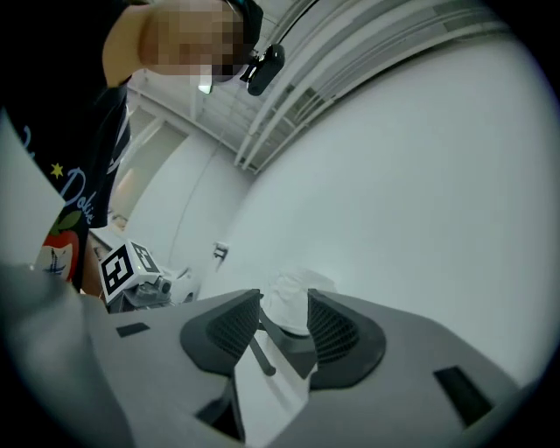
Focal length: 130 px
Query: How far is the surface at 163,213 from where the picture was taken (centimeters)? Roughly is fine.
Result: 166 centimeters
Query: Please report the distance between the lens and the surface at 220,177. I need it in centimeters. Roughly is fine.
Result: 211 centimeters
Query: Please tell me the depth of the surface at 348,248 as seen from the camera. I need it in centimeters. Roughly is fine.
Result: 25 centimeters
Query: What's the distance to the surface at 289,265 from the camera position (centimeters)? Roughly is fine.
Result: 38 centimeters
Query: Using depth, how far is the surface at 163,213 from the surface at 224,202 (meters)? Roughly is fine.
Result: 1.02 meters
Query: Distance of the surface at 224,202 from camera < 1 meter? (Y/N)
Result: N
